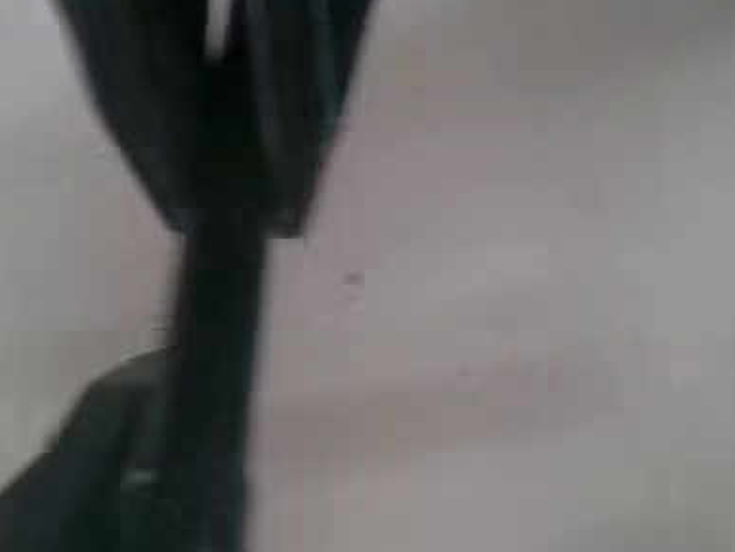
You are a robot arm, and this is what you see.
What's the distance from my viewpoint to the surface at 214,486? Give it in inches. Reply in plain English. The surface at 214,486 lies at roughly 3.1in from the camera.
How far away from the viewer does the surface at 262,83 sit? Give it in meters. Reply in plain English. In camera coordinates, the surface at 262,83 has a depth of 0.080m.
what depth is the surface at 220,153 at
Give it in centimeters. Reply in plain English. The surface at 220,153 appears at a camera distance of 8.8cm.
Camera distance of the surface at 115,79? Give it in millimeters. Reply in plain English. Measured from the camera, the surface at 115,79 is 77mm away.
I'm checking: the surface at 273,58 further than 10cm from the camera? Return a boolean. false
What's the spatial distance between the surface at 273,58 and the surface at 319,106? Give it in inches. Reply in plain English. The 3D distance between the surface at 273,58 and the surface at 319,106 comes to 0.3in.
